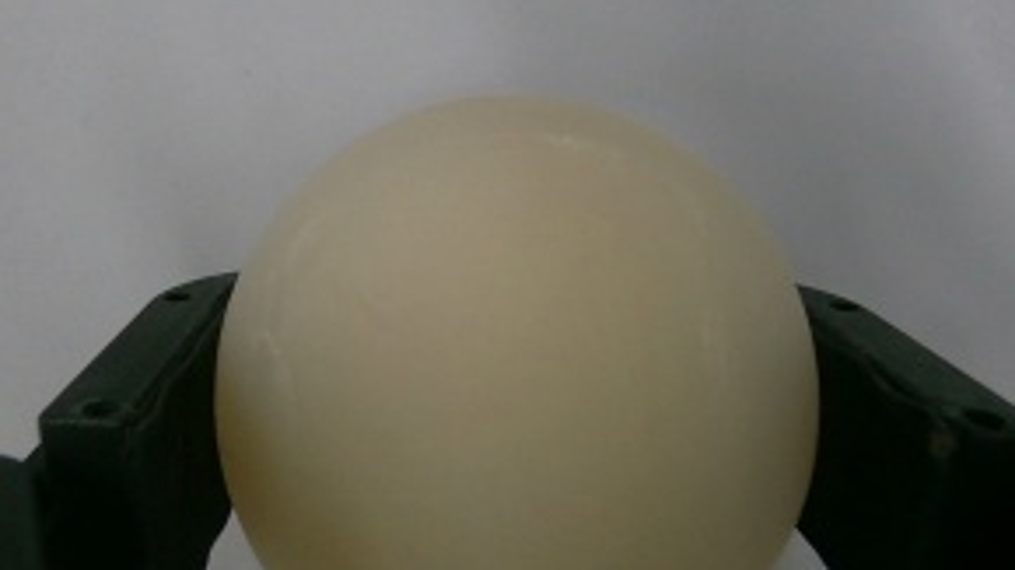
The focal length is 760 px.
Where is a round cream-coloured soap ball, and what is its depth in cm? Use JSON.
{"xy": [519, 358], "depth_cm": 7.0}
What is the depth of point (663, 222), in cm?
7.3
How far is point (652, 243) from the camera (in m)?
0.072
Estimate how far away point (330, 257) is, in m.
0.074
